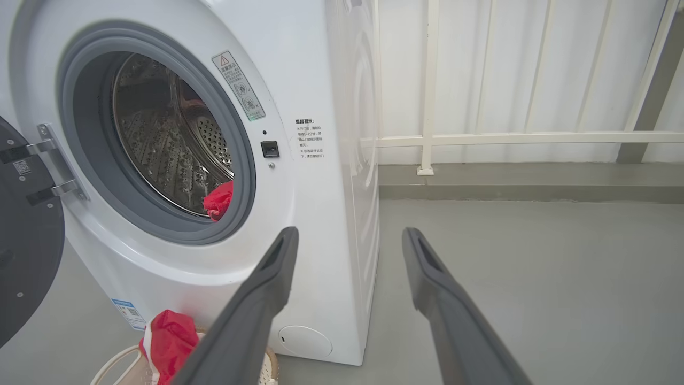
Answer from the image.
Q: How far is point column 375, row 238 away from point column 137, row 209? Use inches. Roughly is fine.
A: approximately 21 inches
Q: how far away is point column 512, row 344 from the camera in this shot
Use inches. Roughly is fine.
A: approximately 21 inches
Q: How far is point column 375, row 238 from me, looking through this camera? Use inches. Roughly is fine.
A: approximately 29 inches
